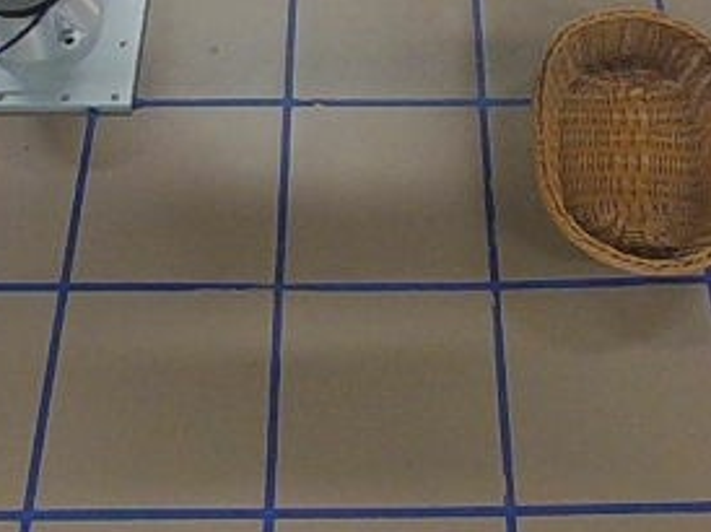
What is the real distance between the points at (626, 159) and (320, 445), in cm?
47.5
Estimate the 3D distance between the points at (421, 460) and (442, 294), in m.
0.180
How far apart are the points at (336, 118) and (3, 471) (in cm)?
53.0
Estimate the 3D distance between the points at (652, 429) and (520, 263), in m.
0.221
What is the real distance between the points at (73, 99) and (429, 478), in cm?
61.8
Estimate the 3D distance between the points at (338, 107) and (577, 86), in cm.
29.4
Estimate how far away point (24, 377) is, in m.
1.013
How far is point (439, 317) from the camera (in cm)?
104.8
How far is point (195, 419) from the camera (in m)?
0.993
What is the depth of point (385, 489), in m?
0.957
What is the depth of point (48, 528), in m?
0.942
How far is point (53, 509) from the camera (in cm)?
95.0
